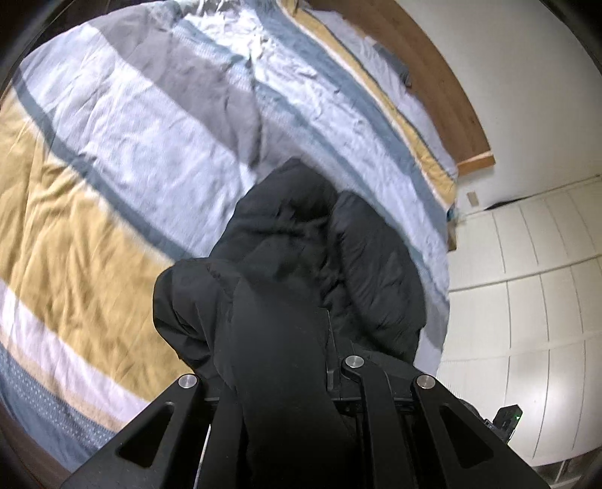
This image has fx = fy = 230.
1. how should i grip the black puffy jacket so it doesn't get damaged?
pinch a thick fold of the fabric gently and lift it slowly so it doesn't snag or tear.
2. Is the striped duvet at column 124, row 158 nearer to the camera than the wooden headboard at column 433, row 75, or the other way round?
the striped duvet
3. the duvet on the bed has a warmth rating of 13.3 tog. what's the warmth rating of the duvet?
the duvet is rated 13.3 tog.
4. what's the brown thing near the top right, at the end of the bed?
it's a wooden headboard.
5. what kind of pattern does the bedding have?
wide multicoloured stripes
